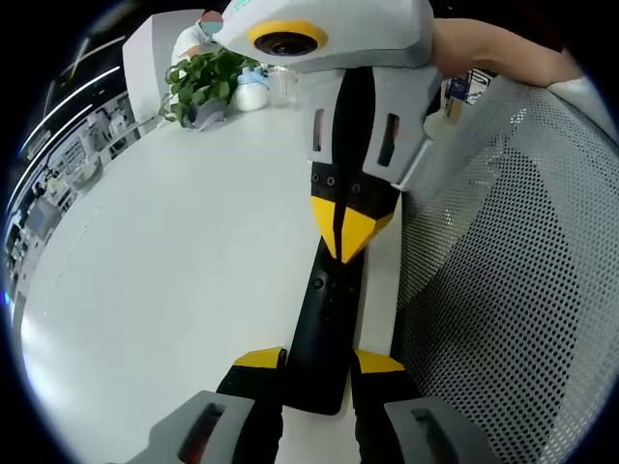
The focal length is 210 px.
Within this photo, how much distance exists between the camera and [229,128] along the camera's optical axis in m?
0.414

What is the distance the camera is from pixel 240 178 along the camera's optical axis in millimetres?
256

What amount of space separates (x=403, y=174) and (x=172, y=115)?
0.727 metres

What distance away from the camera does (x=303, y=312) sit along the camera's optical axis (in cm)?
13.4

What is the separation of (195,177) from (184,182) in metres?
0.022

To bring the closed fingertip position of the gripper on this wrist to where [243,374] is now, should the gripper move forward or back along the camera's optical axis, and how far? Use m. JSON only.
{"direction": "back", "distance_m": 0.051}

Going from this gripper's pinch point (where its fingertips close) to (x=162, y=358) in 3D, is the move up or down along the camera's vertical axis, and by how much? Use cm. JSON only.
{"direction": "down", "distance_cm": 4.2}

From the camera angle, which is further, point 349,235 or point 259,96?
point 259,96

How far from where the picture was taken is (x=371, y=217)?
12.0cm

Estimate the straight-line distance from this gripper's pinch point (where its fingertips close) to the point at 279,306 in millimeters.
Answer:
37

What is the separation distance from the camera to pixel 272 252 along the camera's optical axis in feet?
0.589

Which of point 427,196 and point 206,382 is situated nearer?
point 206,382

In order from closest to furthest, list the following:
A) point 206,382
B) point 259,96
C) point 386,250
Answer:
point 206,382 → point 386,250 → point 259,96

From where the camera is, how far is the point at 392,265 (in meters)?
0.167

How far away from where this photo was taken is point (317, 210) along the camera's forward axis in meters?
0.146

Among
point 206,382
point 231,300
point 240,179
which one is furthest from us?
point 240,179

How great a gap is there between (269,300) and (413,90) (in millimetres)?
164

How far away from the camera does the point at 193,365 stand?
0.114 meters

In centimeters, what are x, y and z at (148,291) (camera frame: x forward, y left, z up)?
(14.9, 17.3, -4.5)

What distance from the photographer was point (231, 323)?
13.9cm

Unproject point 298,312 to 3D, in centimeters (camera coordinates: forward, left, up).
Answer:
(14.6, 1.6, -4.9)

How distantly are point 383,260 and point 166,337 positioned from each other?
201 millimetres

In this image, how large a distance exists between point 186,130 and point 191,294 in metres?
0.608

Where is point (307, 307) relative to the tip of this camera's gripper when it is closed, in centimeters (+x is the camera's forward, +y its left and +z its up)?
(1.2, 0.6, 0.8)

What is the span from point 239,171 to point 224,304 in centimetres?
20.2

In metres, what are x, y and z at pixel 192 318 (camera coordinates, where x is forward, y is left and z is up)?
(0.139, 0.105, -0.060)

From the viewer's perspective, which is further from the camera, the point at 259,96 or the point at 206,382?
the point at 259,96
